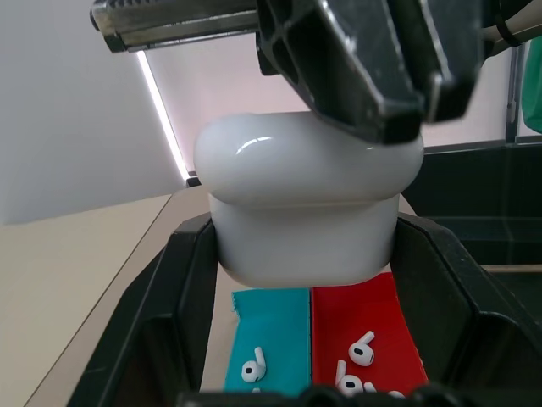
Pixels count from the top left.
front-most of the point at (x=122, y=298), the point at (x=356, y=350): The point at (x=122, y=298)
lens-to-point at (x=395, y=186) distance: 72 mm
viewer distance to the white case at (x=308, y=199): 74 mm
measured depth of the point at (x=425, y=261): 73 mm
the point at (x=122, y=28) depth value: 79 mm
